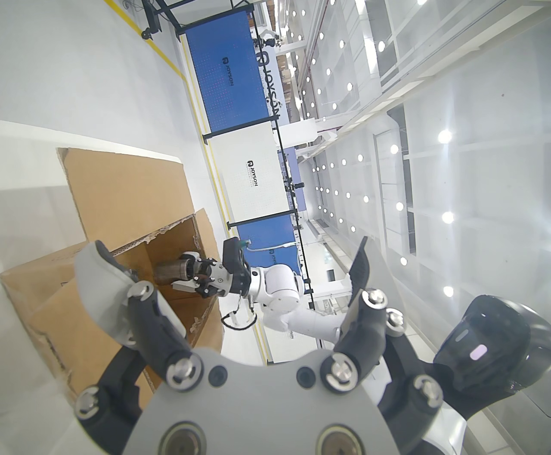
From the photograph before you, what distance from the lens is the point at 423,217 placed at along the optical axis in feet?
14.626

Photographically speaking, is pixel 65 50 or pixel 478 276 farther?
pixel 478 276

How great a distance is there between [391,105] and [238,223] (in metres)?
4.433

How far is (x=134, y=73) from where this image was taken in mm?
1626

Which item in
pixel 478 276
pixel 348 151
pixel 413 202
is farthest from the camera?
pixel 348 151

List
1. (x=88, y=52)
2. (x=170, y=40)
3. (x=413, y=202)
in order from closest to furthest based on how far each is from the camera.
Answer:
(x=88, y=52) → (x=170, y=40) → (x=413, y=202)

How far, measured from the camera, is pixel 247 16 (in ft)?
8.758

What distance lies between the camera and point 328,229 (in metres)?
7.652

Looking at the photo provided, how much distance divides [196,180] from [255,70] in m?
1.768

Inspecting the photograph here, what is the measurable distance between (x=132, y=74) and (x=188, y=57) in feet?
5.593

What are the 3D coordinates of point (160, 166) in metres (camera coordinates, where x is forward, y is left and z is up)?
(0.356, 0.180, 0.113)

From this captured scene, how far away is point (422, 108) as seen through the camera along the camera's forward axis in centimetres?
392.5

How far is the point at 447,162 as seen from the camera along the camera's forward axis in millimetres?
3653

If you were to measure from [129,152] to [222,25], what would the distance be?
135.01 inches

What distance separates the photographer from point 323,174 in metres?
7.465

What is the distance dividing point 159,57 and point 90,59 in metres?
1.251

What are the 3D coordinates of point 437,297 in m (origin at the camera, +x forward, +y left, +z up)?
(4.375, -3.864, -1.466)

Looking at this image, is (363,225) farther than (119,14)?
Yes

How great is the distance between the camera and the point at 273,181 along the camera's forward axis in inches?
123.37

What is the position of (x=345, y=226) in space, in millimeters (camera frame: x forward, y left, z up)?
(7560, -3024, 176)

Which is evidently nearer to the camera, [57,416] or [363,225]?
[57,416]

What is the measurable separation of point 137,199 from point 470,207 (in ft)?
16.203

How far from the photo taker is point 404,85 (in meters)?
3.626
